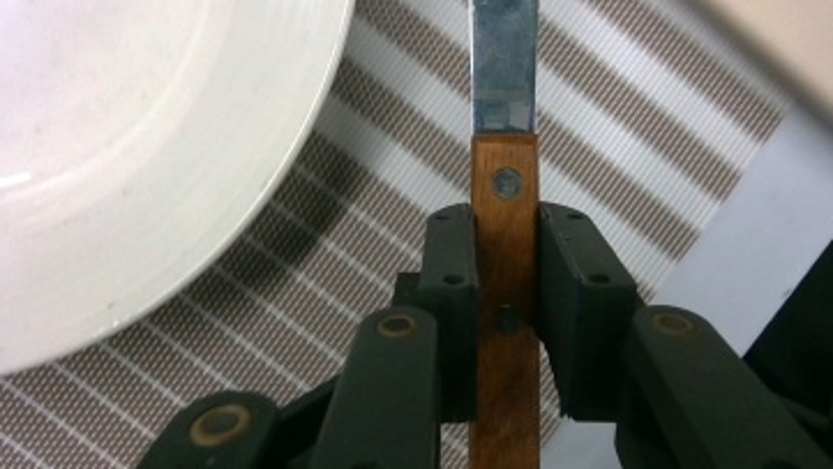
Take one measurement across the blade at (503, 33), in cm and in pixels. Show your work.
Actual span: about 1.1 cm
Endpoints: (471, 33), (536, 33)
Span in pixels = 536 - 471 = 65 px
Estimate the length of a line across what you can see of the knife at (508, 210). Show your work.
Actual span: about 1.1 cm
Endpoints: (474, 210), (536, 210)
Span in pixels = 536 - 474 = 62 px
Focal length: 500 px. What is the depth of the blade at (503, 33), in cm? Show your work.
Distance = focal length * actual span / span in pixels = 500 * 1.1 / 65 = 8.5 cm
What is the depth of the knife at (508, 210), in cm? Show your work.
Distance = focal length * actual span / span in pixels = 500 * 1.1 / 62 = 8.9 cm
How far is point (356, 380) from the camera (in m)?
0.057
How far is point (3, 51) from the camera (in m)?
0.139
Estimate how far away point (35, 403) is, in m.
0.146
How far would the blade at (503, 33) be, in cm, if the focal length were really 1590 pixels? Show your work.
Distance = focal length * actual span / span in pixels = 1590 * 1.1 / 65 = 26.9 cm
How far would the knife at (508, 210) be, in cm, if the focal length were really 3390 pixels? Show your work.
Distance = focal length * actual span / span in pixels = 3390 * 1.1 / 62 = 60.1 cm
